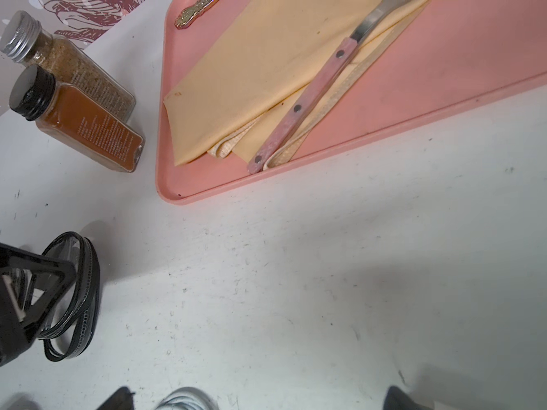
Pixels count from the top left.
[request] If the robot was trying to centre the pink tray @ (464, 85), did its aim overshoot to the left?
[reply] yes
[request] The pink tray @ (464, 85) sits toward which compass direction, west or east, if this photo was taken with the camera level and looking south?
[reply] west
